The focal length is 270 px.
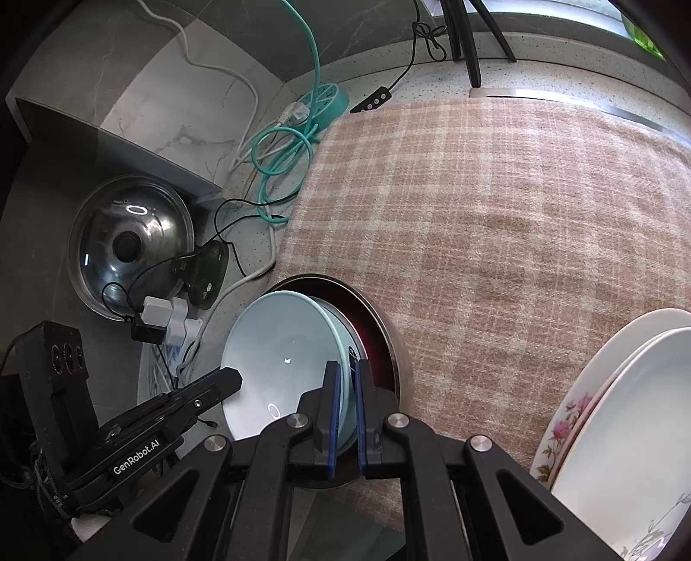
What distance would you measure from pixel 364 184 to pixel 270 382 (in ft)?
0.682

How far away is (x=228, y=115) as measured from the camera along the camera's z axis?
377 millimetres

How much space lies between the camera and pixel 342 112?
361 mm

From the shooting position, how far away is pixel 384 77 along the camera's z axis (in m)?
0.335

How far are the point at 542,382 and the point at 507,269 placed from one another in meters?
0.085

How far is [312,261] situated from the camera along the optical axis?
273 mm

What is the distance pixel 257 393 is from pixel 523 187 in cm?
26.2

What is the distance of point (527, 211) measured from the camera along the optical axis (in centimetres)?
16.4

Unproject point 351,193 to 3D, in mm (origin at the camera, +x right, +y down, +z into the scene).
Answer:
(4, -110, 263)

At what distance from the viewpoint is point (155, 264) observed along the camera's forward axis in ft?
1.453

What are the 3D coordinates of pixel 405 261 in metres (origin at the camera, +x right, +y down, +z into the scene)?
(0.048, -0.032, 0.215)

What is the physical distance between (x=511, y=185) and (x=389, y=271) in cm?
13.0

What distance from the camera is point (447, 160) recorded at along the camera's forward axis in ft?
0.690

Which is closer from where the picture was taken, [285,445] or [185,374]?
[285,445]

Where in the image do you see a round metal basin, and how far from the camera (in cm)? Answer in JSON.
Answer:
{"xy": [389, 341], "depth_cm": 13.1}

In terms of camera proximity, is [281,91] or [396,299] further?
[281,91]

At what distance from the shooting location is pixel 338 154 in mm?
288
